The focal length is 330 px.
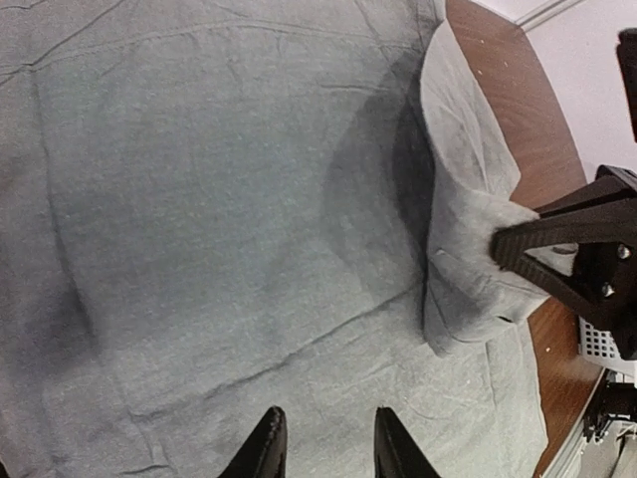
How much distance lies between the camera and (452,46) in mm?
312

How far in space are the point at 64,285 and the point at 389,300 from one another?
19.4 centimetres

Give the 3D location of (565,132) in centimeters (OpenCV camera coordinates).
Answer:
(45.6, -22.2, 50.3)

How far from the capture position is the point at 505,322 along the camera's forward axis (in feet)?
0.557

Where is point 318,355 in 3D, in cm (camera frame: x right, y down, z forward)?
(-0.5, 6.2, 19.0)

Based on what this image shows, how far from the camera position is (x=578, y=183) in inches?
19.22

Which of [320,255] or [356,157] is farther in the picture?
[356,157]

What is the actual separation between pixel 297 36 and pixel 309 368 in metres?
0.233

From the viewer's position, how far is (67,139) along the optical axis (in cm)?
13.5

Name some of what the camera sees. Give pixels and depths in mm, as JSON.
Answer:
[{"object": "sleeve", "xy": [463, 199], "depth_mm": 154}]

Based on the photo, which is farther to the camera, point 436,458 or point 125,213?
point 436,458

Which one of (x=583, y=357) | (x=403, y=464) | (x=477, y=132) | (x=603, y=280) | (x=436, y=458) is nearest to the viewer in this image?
(x=403, y=464)

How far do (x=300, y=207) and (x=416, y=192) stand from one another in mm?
100

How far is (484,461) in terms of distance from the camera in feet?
0.825

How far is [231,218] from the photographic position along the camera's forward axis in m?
0.179

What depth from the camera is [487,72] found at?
1.209ft

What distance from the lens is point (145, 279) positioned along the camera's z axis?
15.0cm

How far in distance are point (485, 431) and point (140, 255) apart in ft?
1.009
